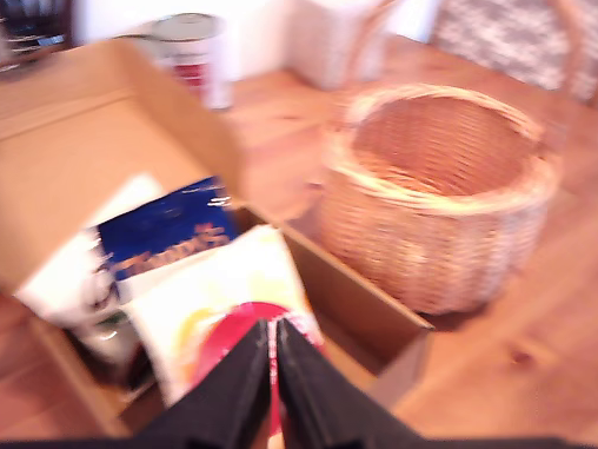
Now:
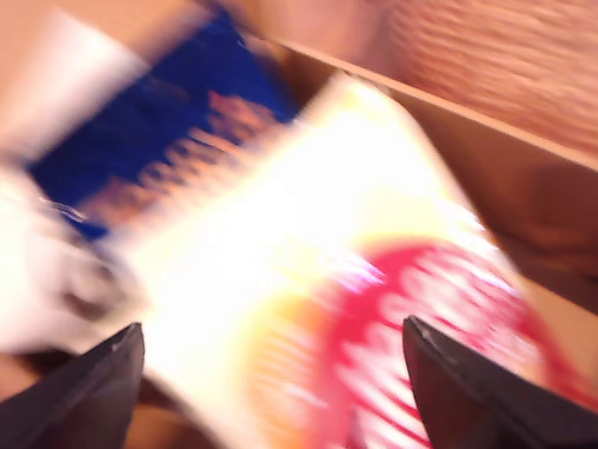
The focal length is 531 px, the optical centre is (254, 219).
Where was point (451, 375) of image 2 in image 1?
on the gripper
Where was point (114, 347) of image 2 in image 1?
on the gripper
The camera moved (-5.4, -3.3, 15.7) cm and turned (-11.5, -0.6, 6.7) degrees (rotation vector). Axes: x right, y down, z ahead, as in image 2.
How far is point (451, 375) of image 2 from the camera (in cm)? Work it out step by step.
Same point in image 1: it moves with the camera, so can't triangulate
Depth ~ 10.3 cm
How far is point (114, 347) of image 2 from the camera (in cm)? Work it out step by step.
Same point in image 1: it moves with the camera, so can't triangulate
Depth ~ 11.5 cm
